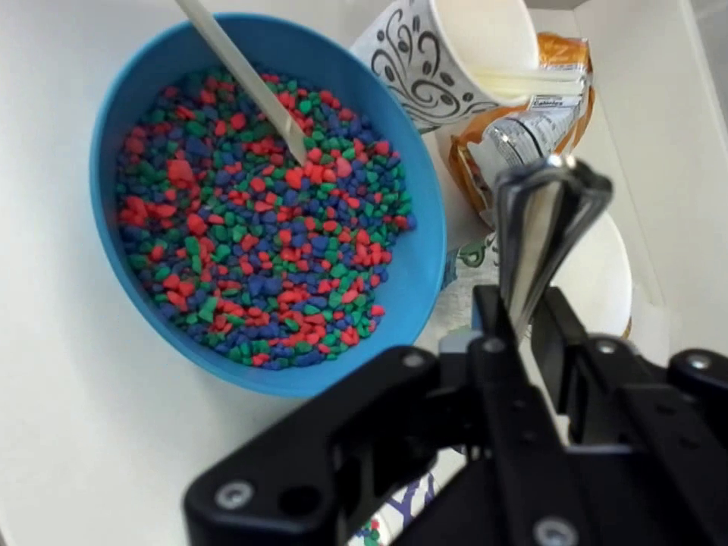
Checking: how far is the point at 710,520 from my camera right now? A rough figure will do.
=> Approx. 3 in
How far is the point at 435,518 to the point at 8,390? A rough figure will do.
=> Approx. 9 in
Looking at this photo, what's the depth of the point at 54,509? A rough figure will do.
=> Approx. 9 in
